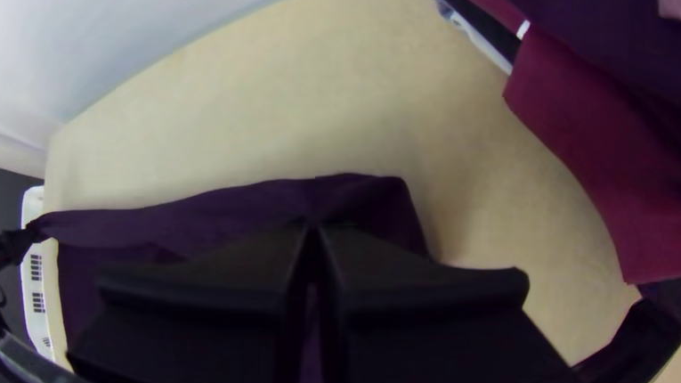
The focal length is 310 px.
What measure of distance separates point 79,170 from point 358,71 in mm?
502

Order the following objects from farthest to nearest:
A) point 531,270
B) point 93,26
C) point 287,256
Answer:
point 93,26 → point 531,270 → point 287,256

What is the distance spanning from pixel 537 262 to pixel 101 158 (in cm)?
52.5

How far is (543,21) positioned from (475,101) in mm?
96

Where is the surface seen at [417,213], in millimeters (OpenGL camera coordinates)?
(48, -14, -188)

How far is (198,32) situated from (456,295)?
44.6 cm

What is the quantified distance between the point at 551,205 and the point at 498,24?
113 millimetres

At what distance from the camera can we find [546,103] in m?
0.100

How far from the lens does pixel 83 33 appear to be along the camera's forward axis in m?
0.289

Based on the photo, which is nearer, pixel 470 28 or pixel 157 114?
pixel 470 28

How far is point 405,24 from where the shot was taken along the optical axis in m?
0.203

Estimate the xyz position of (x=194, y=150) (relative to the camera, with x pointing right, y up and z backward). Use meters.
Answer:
(-0.141, 0.036, -0.270)

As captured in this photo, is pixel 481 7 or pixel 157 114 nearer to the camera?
pixel 481 7

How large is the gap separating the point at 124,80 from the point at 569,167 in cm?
62.4

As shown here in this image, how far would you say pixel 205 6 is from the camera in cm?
30.8

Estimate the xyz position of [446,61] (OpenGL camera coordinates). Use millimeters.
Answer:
(76, 88, -190)

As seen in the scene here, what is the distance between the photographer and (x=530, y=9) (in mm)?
86

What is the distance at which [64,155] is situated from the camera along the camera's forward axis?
0.440m

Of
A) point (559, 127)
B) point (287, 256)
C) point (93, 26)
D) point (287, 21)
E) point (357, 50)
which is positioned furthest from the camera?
point (93, 26)

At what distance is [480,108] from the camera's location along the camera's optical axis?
7.06 inches

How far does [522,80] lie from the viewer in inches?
4.08

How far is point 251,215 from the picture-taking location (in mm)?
224

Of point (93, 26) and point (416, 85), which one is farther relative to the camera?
point (93, 26)
